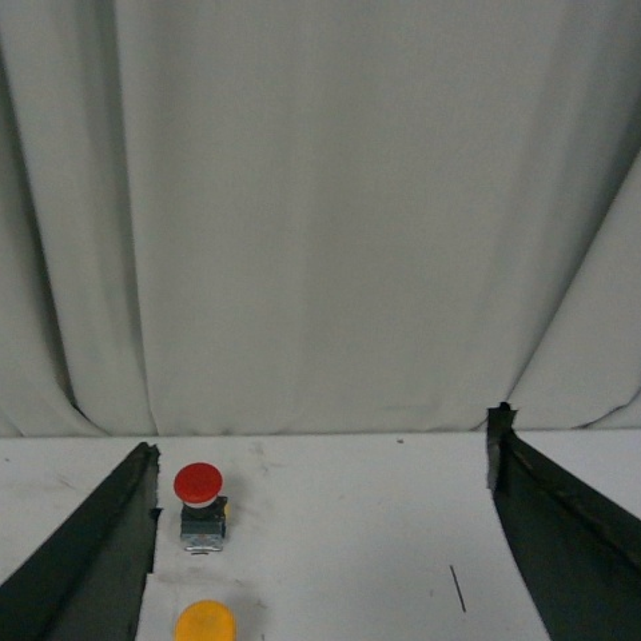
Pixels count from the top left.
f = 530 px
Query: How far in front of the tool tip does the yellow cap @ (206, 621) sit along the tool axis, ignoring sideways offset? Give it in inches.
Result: 4.4
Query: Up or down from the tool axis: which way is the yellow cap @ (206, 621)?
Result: down
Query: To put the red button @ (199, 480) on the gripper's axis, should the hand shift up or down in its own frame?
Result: down
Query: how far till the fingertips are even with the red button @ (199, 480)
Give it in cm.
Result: 21.7
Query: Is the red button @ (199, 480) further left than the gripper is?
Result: Yep
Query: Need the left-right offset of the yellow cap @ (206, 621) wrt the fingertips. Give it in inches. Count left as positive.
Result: 1.5
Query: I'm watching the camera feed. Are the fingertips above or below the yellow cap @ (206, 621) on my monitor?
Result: Above
